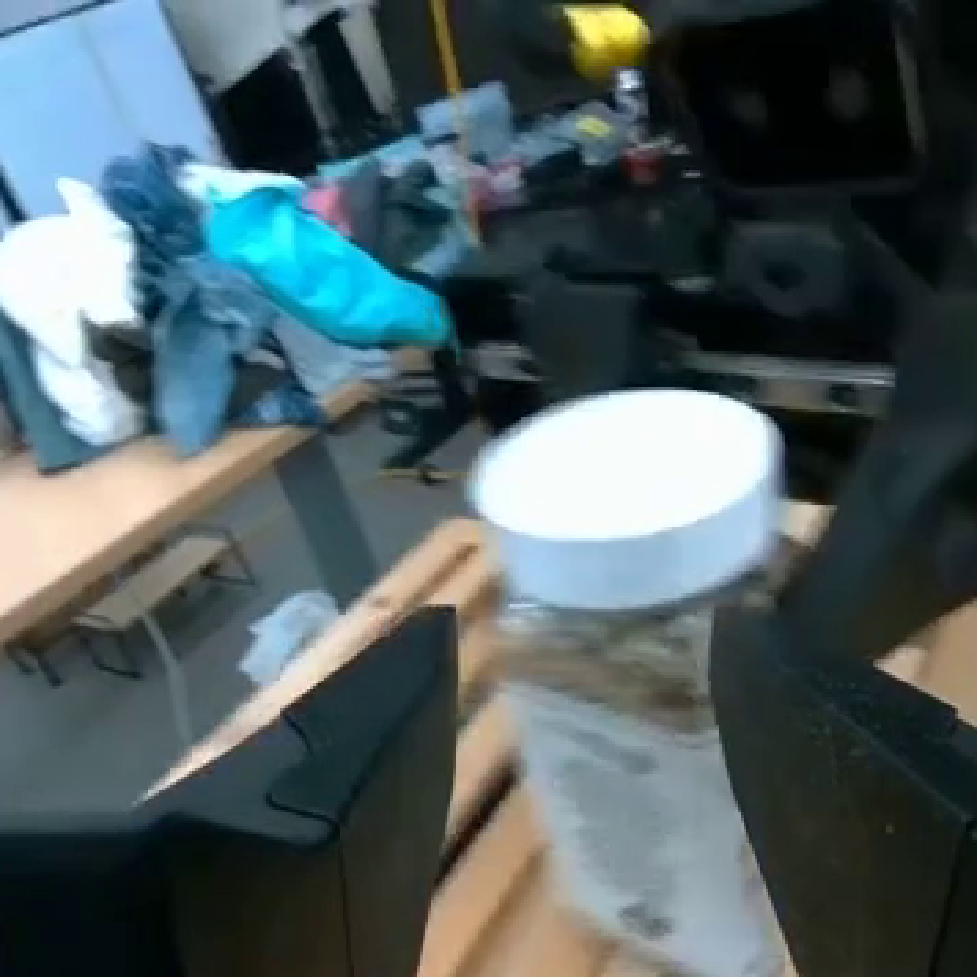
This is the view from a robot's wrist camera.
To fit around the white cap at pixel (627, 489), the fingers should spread 1.8 inches.
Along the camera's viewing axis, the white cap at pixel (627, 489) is 5.4 inches out.
